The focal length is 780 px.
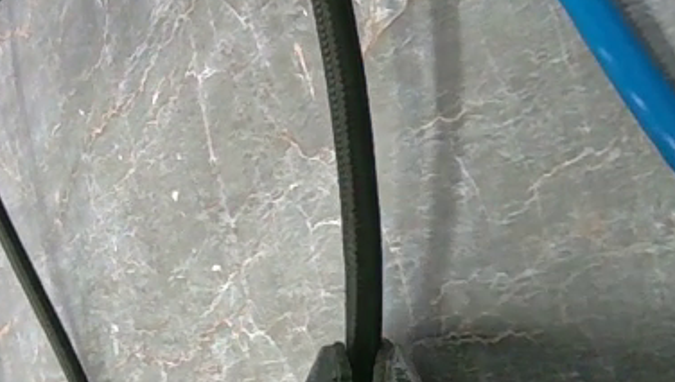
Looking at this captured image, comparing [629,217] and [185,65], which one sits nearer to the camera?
[629,217]

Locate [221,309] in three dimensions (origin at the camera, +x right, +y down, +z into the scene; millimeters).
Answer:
(-30, 31, 200)

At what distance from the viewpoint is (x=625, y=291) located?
0.367ft

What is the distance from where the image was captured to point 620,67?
10.6cm

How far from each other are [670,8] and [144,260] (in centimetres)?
16.9

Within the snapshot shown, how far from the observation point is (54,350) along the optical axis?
0.287 metres

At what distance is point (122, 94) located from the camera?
23.3 centimetres

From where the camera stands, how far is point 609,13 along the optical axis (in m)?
0.107

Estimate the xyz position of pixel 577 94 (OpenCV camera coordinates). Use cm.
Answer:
(3.6, -1.4, 11.7)

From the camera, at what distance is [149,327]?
233 millimetres

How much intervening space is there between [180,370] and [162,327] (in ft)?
0.048

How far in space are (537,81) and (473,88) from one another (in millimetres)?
13

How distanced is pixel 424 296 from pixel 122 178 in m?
0.126

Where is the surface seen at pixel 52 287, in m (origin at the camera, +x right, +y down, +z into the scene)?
(-0.106, 0.037, 0.293)

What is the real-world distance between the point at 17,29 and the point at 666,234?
258mm

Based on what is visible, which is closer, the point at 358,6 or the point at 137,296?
the point at 358,6

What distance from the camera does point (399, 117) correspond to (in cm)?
14.6

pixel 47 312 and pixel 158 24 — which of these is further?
pixel 47 312

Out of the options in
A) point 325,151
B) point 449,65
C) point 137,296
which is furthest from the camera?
point 137,296

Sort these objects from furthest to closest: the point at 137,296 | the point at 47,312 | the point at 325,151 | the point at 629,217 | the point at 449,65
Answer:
the point at 47,312
the point at 137,296
the point at 325,151
the point at 449,65
the point at 629,217

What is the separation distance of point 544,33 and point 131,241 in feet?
0.508

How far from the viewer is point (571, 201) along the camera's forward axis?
118 mm

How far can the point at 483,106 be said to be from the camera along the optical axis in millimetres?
131
